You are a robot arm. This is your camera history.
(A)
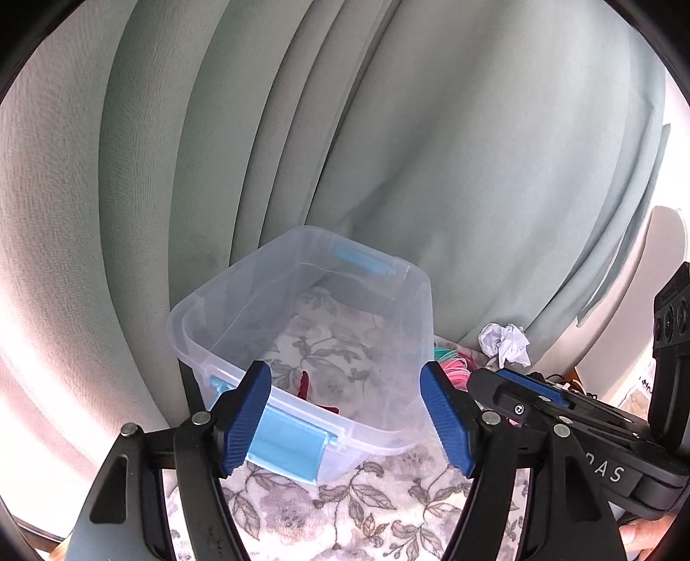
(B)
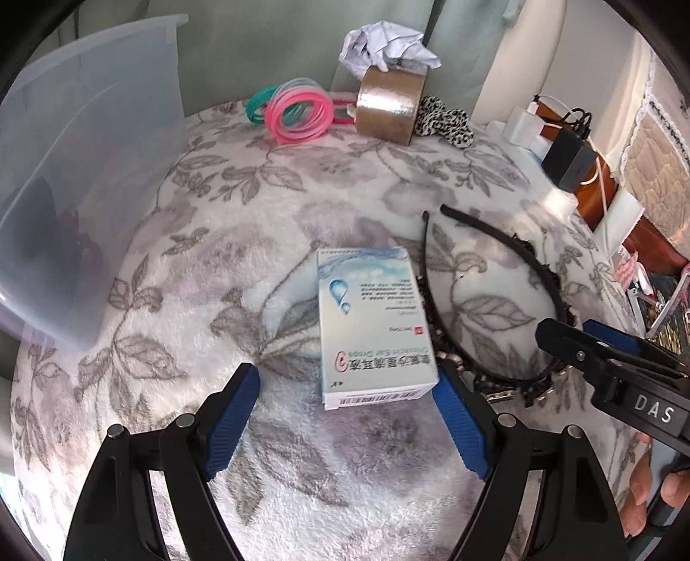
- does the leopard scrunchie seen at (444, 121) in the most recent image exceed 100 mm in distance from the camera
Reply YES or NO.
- YES
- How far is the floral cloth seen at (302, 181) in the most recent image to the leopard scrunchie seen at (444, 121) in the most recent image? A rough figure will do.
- approximately 181 mm
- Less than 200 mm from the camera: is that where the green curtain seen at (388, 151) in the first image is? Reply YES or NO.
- NO
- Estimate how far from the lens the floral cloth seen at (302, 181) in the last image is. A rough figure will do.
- approximately 195 mm
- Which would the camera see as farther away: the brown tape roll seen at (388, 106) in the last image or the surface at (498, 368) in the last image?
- the brown tape roll seen at (388, 106) in the last image
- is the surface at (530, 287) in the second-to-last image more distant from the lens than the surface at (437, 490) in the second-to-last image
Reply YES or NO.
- YES
